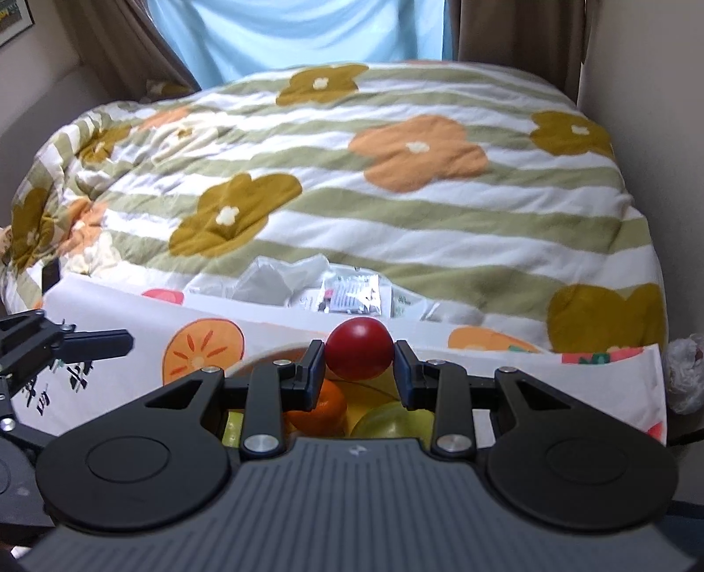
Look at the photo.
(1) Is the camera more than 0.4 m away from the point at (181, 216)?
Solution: Yes
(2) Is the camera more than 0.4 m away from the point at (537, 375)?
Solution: No
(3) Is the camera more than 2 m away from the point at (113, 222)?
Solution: No
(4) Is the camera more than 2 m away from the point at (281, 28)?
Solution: No
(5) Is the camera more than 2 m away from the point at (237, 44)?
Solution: No
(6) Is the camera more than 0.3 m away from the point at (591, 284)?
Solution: Yes
